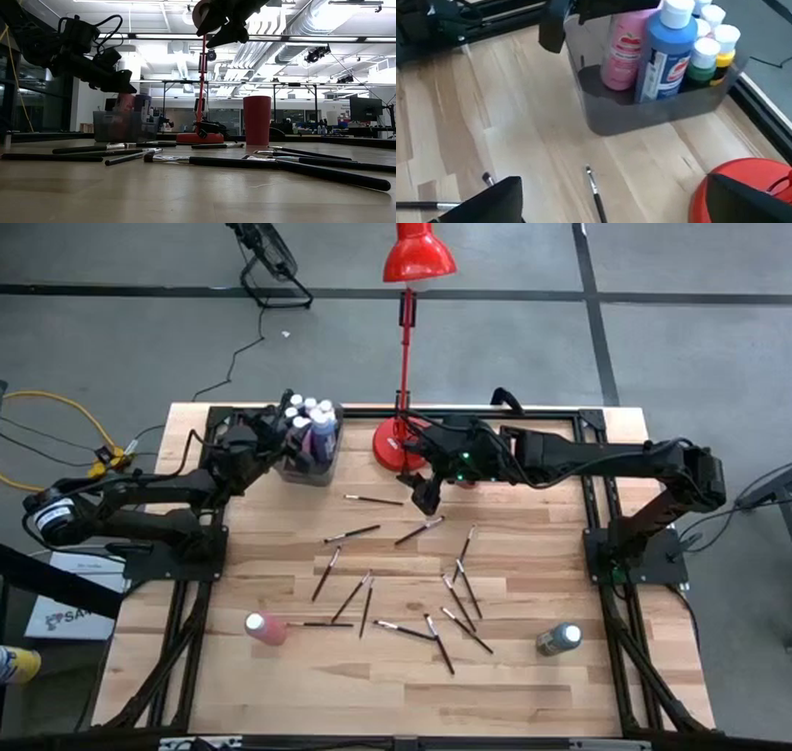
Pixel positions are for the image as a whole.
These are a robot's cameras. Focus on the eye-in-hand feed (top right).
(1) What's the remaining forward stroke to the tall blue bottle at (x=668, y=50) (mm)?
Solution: 244 mm
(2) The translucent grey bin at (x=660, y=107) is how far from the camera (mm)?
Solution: 397 mm
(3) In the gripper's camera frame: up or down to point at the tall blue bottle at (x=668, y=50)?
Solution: up
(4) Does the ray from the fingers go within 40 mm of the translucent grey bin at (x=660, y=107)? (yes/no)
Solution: no
